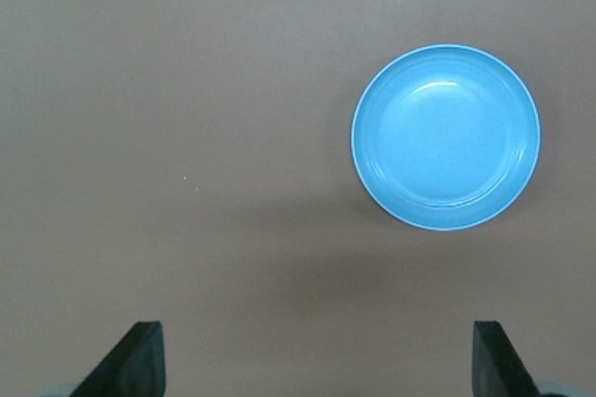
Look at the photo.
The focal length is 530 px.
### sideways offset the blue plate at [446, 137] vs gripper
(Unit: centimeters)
About 11 cm right.

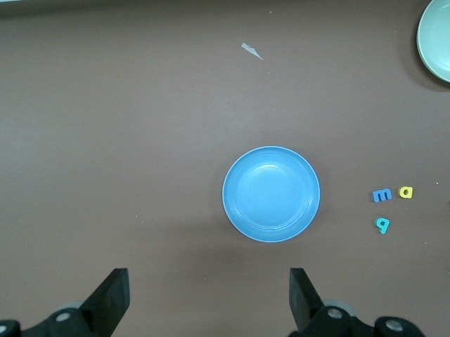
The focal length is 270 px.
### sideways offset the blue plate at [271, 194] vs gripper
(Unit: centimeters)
About 10 cm right.

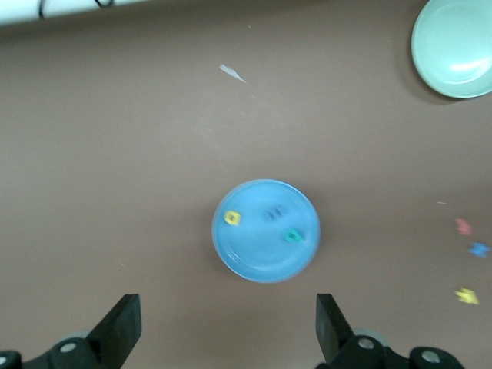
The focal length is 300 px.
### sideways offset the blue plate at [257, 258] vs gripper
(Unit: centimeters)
About 3 cm right.

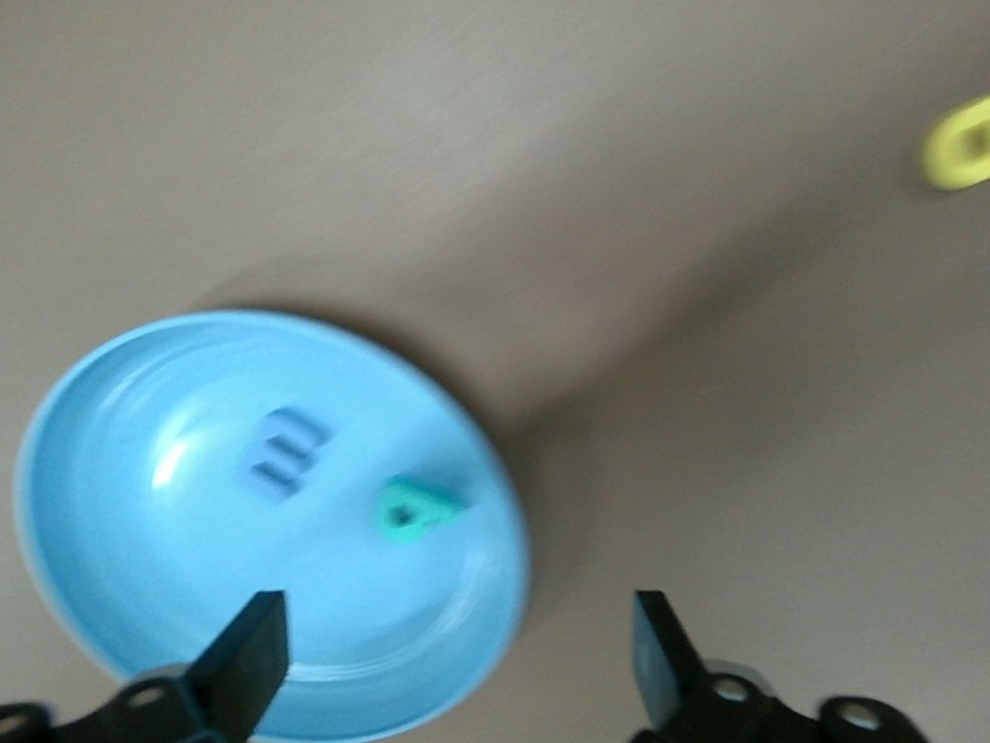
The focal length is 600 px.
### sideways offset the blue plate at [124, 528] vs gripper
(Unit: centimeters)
About 15 cm left.

